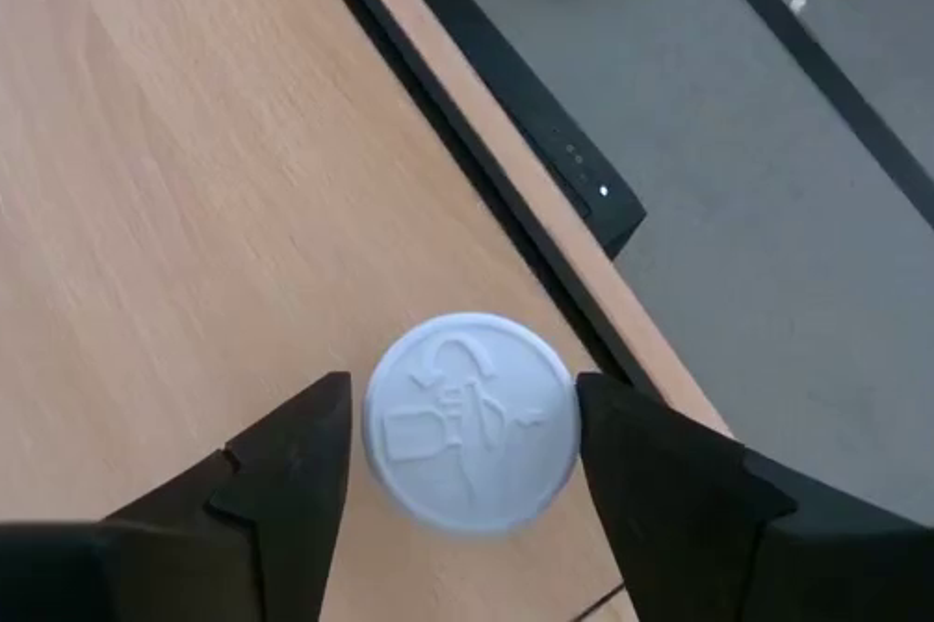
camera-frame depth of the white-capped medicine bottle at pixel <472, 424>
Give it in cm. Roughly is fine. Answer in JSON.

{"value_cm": 10}

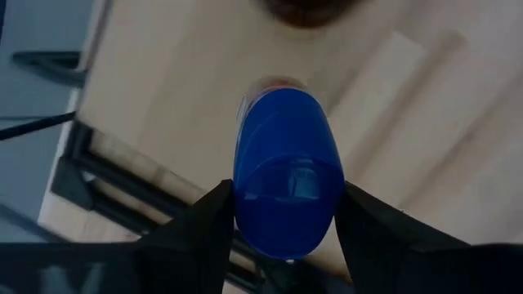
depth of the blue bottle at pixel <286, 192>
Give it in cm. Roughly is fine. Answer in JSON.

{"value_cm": 9}

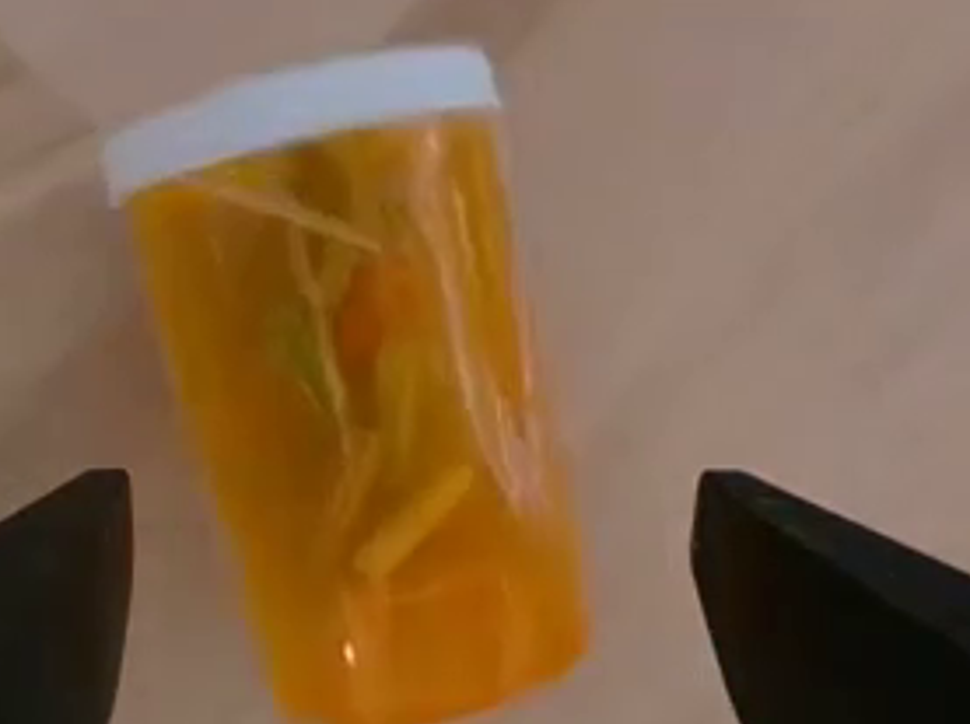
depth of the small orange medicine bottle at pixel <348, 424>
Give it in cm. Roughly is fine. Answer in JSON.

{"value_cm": 12}

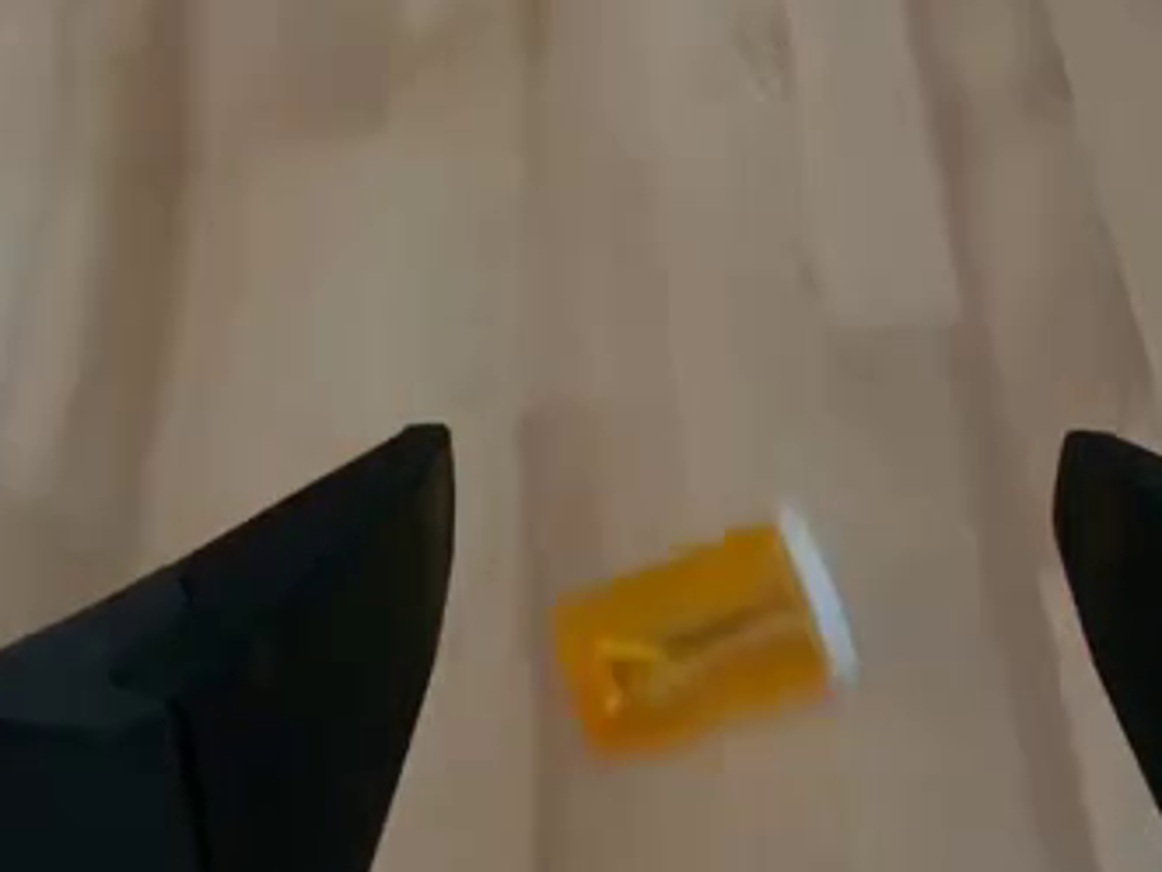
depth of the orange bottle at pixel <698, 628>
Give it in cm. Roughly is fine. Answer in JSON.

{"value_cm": 27}

